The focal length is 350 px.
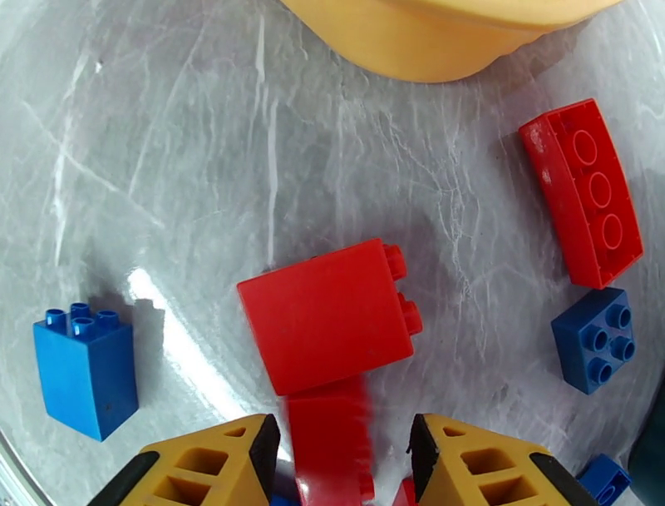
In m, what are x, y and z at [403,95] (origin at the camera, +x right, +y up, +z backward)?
(0.022, 0.057, -0.115)

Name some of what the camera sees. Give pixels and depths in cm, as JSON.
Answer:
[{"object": "red lego", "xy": [328, 453], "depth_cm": 9.0}]

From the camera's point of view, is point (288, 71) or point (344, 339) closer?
point (344, 339)

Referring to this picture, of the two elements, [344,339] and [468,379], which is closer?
[344,339]

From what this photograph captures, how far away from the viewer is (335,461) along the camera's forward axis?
3.56 inches

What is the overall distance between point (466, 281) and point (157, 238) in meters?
0.112

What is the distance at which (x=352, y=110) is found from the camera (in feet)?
0.378

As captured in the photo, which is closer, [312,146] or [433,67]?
[433,67]

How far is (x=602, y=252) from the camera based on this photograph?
10.0 centimetres

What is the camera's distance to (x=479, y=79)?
0.116m

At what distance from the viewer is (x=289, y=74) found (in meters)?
0.114

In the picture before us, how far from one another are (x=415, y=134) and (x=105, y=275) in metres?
0.130

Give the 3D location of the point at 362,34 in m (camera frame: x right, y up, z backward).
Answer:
(0.006, 0.060, -0.082)

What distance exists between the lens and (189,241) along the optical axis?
115 millimetres

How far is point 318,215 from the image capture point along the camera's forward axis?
4.58 inches

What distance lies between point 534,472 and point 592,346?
6.8cm

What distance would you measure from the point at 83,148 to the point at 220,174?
0.232 feet

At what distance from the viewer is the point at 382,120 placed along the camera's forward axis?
11.5 centimetres
